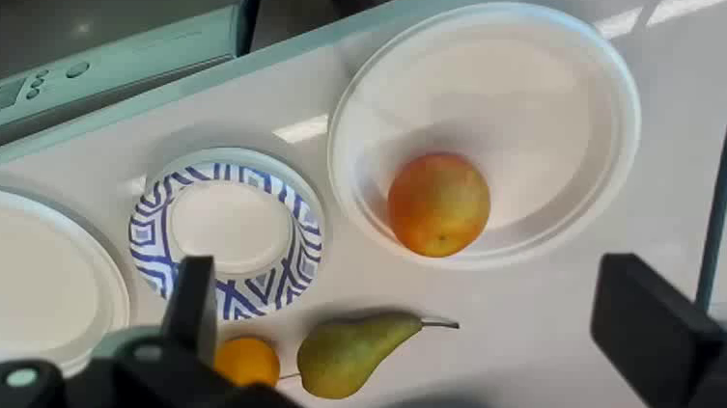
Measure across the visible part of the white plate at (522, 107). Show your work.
Physical span ≈ 22.2 cm
Opposite edges: (328, 162), (640, 110)
Apparent span = √((640 − 328)² + (162 − 110)²) = 316 px
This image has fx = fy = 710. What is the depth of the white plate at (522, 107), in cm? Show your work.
Distance = focal length × physical span ÷ apparent span = 710 × 22.2 ÷ 316 = 49.9 cm
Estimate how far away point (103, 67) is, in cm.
58.9
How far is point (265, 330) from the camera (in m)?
0.66
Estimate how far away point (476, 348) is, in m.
0.66
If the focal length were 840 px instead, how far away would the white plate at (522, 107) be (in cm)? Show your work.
Distance = focal length × physical span ÷ apparent span = 840 × 22.2 ÷ 316 = 59.0 cm
